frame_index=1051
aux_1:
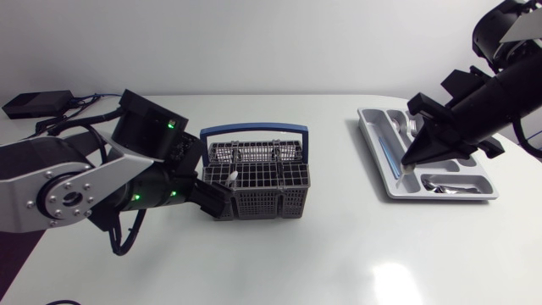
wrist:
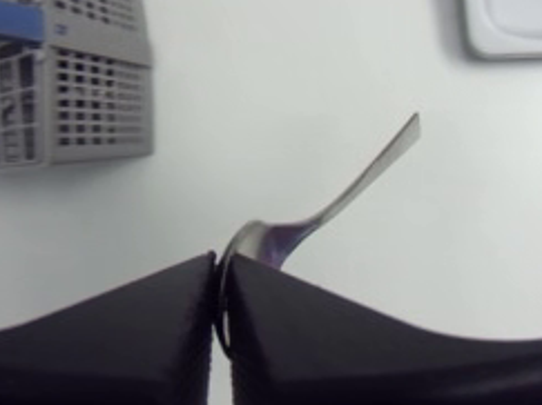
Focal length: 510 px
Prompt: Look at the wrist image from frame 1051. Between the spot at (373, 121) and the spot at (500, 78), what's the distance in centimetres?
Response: about 8.4 centimetres

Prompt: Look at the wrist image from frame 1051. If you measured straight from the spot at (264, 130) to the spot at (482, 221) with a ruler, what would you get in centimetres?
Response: about 15.1 centimetres

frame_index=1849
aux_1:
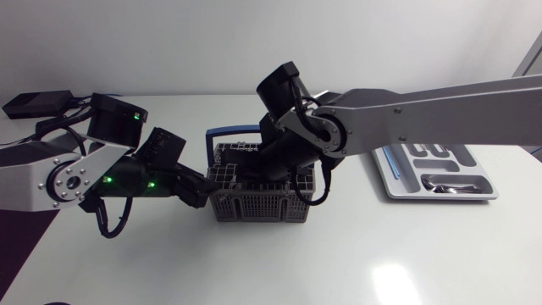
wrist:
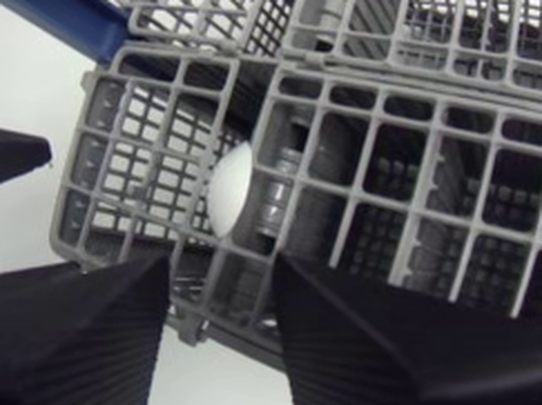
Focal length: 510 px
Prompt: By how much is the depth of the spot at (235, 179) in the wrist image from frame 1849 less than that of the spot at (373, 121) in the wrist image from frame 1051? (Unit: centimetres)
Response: 16.9 centimetres

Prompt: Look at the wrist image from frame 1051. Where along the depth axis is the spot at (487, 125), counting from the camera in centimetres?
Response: about 28.3 centimetres

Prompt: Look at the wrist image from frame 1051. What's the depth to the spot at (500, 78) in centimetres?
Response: about 27.6 centimetres

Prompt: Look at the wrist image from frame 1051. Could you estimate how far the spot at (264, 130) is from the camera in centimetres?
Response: about 32.7 centimetres

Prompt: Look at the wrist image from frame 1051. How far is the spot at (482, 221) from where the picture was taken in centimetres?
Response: about 29.1 centimetres

